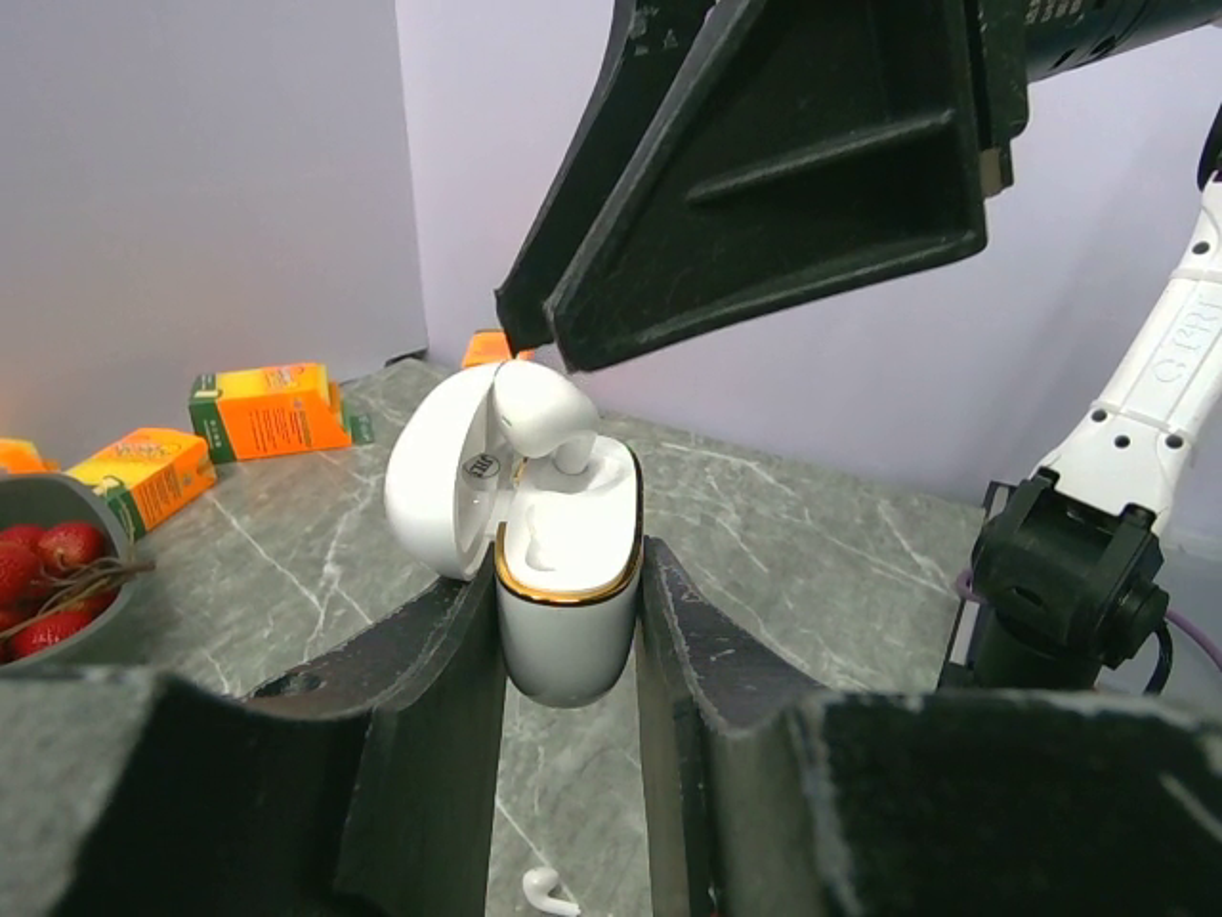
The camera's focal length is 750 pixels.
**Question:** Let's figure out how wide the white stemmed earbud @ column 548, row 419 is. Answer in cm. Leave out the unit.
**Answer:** 2

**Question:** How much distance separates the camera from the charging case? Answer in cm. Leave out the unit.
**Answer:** 11

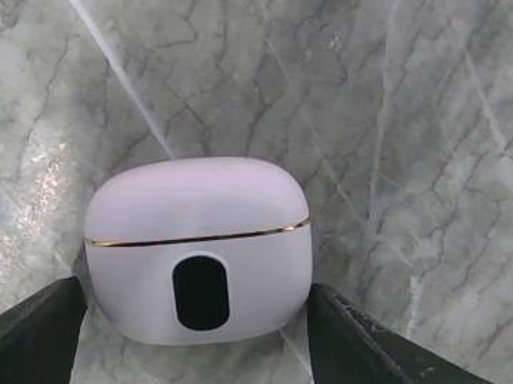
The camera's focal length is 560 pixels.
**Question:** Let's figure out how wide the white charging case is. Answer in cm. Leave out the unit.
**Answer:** 5

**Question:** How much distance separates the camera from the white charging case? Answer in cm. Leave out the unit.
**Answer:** 12

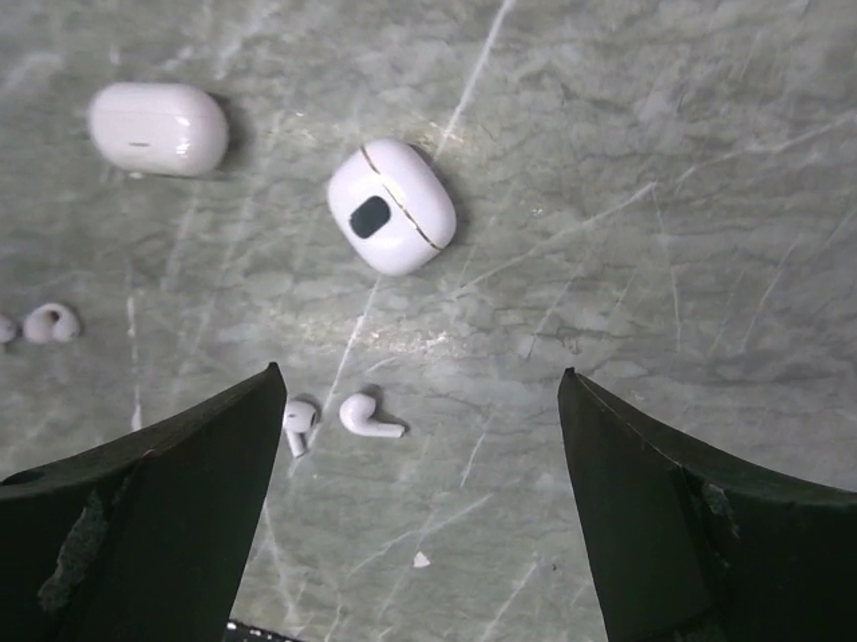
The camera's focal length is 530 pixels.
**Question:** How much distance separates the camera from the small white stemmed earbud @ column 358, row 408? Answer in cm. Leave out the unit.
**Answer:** 25

